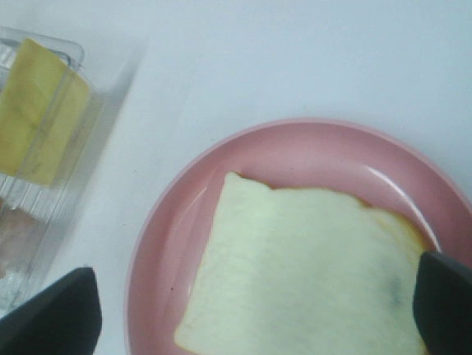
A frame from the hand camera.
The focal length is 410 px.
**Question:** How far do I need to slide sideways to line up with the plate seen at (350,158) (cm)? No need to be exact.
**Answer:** 7 to the right

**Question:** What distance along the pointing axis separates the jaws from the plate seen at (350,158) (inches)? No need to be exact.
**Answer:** 6

